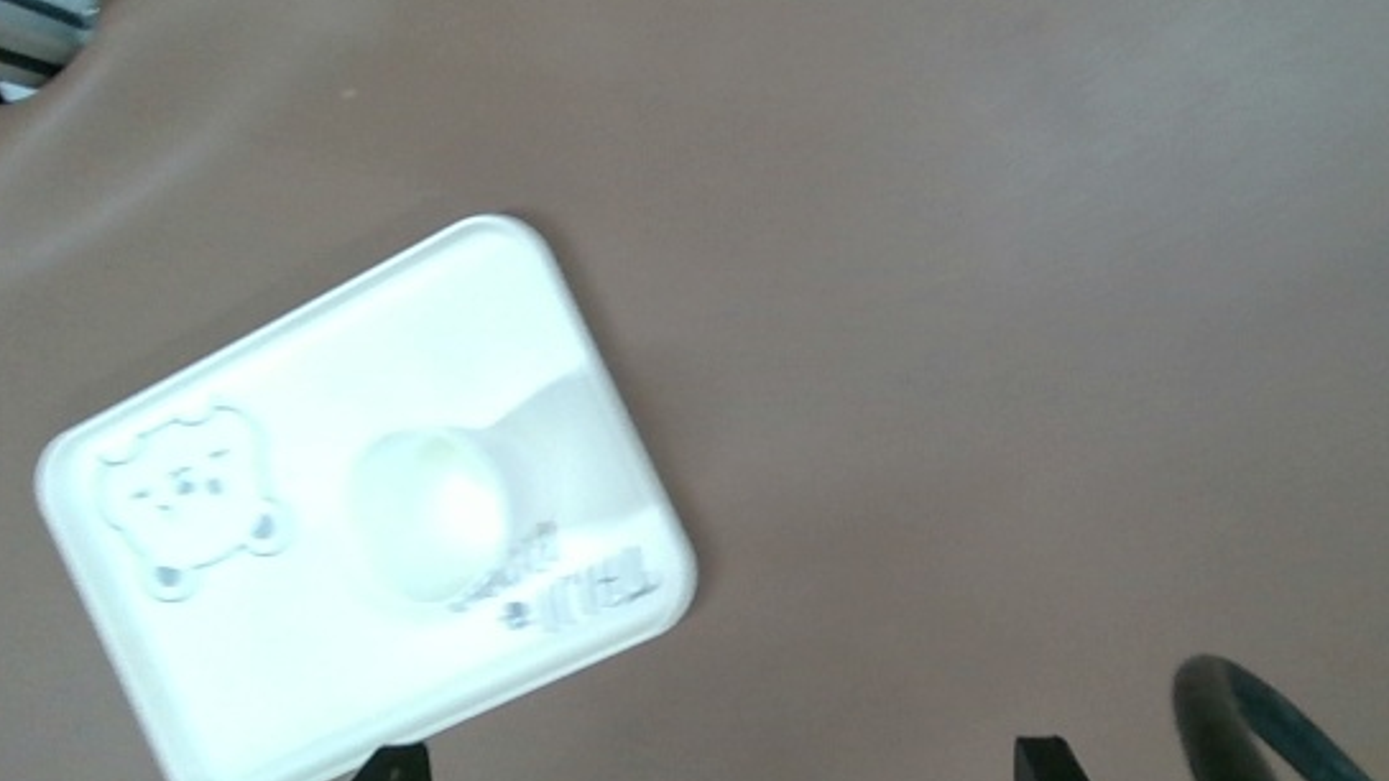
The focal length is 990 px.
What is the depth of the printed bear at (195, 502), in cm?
52.2
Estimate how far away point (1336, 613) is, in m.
0.440
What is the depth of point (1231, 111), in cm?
43.2
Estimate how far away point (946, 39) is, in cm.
44.7
